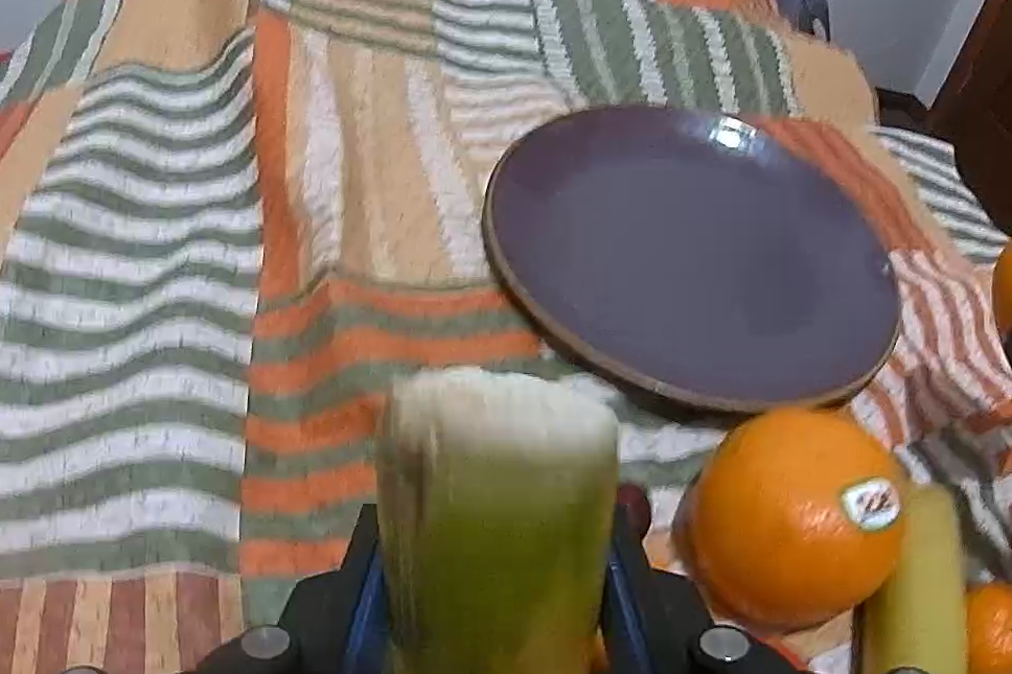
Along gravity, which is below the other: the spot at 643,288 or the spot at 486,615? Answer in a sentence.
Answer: It's the spot at 643,288.
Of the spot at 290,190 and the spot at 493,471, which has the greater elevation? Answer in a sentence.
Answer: The spot at 493,471 is higher.
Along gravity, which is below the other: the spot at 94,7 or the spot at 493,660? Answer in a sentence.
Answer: The spot at 94,7 is lower.
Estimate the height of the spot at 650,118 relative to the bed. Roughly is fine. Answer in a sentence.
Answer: It's 2 cm up.
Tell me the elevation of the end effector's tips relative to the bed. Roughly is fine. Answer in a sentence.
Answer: The drop is 5 cm.
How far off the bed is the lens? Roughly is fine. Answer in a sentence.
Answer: It's 17 cm up.
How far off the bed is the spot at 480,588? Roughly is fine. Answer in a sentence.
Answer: It's 8 cm up.
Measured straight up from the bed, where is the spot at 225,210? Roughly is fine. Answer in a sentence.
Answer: It's 0 cm up.
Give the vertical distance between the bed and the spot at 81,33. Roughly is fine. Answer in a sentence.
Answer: Its height is 4 cm.
